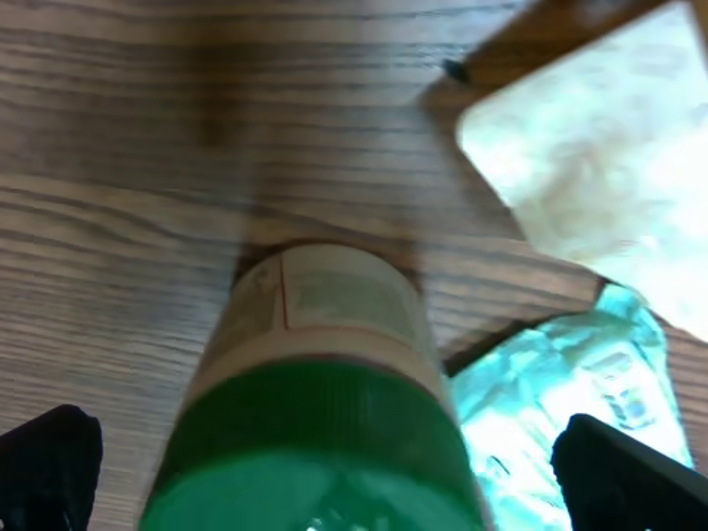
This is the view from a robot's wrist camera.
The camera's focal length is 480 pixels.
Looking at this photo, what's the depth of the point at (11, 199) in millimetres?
140 mm.
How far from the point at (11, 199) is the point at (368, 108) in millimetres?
112 mm.
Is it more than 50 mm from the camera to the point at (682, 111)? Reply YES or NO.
YES.
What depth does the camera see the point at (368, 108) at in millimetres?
132 mm.
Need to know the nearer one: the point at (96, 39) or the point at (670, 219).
The point at (670, 219).
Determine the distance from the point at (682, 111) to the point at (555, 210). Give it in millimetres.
31 mm.
